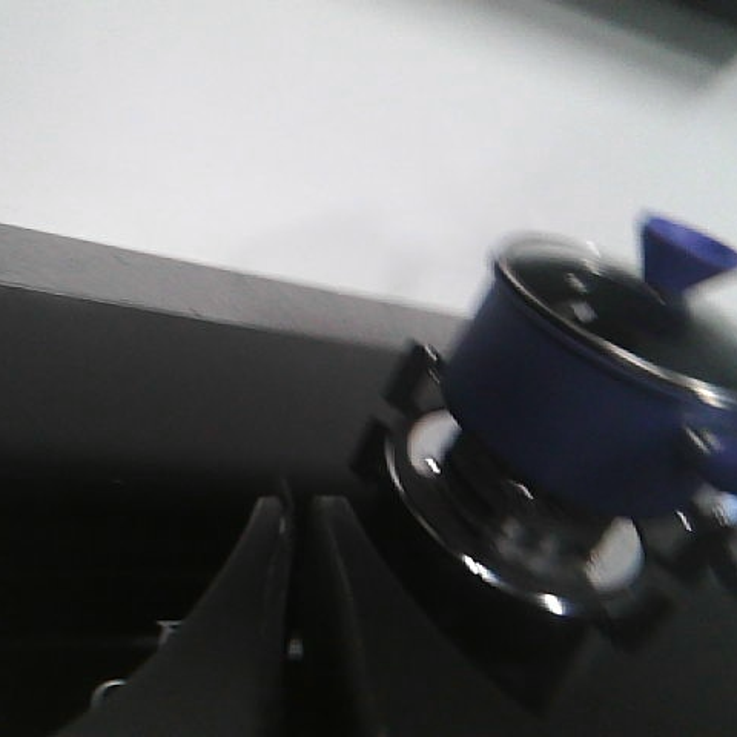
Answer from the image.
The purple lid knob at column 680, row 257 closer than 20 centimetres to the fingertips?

no

